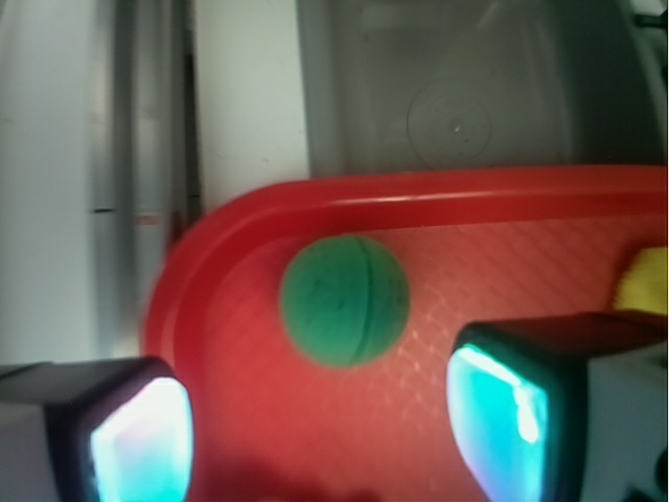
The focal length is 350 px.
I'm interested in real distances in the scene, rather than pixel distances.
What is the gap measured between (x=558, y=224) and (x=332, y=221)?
8.7cm

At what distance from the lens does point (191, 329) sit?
119mm

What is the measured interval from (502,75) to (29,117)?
0.666ft

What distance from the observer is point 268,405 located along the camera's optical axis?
123 millimetres

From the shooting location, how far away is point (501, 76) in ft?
0.460

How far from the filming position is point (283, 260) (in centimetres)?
12.6

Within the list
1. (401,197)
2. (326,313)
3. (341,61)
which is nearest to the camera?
(326,313)

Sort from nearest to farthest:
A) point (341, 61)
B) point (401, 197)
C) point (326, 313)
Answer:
point (326, 313), point (401, 197), point (341, 61)

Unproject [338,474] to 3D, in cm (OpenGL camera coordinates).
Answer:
(0.7, -7.9, -12.2)

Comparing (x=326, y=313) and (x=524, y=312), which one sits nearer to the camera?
(x=326, y=313)

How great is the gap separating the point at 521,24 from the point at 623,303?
0.126 m

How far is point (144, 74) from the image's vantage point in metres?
0.126

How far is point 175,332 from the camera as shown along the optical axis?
0.371 ft

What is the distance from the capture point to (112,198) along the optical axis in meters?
0.120

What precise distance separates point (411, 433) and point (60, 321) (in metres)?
0.142

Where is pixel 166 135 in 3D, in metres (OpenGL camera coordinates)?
(-0.056, 0.045, -0.125)

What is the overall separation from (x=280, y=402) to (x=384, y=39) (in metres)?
0.150

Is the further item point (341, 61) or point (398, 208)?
point (341, 61)

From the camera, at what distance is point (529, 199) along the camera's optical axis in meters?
0.118

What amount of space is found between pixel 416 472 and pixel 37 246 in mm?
173

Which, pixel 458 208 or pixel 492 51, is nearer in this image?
pixel 458 208

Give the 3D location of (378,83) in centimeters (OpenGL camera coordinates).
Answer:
(2.5, 7.1, -13.9)

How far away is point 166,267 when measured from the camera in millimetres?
113
